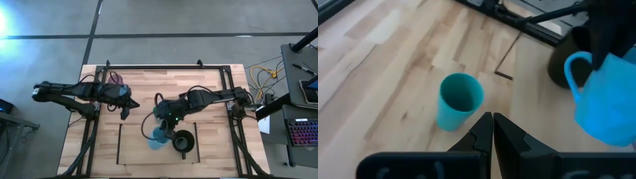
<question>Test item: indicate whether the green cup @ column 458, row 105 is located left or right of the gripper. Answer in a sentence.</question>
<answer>I'm going with left.</answer>
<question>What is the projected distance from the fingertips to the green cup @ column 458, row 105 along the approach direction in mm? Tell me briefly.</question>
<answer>Around 234 mm forward.</answer>
